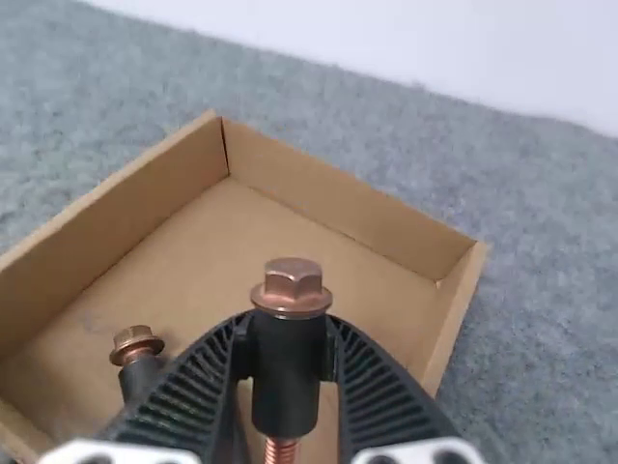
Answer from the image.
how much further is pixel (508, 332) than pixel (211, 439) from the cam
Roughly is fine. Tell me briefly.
That's about 0.13 m.
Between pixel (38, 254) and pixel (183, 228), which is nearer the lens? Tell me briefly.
Pixel (38, 254), it seems.
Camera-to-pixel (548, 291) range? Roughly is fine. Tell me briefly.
Close to 0.23 m.
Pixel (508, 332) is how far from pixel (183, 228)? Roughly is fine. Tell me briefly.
They're about 0.17 m apart.
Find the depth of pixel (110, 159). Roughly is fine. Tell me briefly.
It's roughly 0.26 m from the lens.
